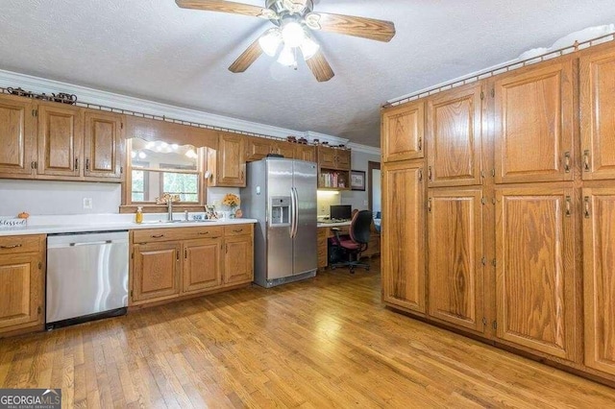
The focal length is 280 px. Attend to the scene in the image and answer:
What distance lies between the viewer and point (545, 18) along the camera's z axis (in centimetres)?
206

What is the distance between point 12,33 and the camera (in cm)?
217

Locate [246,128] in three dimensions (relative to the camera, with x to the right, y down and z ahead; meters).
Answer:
(-0.97, -1.22, 4.48)

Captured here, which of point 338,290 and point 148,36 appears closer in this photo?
point 148,36

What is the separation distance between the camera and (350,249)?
15.5 feet

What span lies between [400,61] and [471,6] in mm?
792

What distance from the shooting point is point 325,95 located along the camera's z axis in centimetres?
353

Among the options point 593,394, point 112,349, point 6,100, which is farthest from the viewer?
point 6,100

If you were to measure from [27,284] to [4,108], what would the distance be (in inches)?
64.4

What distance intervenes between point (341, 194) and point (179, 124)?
3.40 m

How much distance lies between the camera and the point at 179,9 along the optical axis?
1.95 m

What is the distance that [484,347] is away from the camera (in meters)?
2.23

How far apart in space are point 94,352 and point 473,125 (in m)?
3.51

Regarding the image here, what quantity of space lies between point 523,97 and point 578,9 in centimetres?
65

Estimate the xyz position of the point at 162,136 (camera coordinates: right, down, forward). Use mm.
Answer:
(-1830, -857, 3551)

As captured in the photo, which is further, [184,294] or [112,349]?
[184,294]

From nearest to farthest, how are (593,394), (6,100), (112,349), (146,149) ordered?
(593,394)
(112,349)
(6,100)
(146,149)

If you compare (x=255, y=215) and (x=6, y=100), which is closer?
(x=6, y=100)

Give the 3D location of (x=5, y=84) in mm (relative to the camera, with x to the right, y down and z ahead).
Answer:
(-3023, -1197, 2807)

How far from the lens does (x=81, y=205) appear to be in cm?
317

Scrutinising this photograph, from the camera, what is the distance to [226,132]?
401 centimetres

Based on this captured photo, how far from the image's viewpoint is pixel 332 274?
4566 mm

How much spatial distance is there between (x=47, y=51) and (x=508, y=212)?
4.04 meters
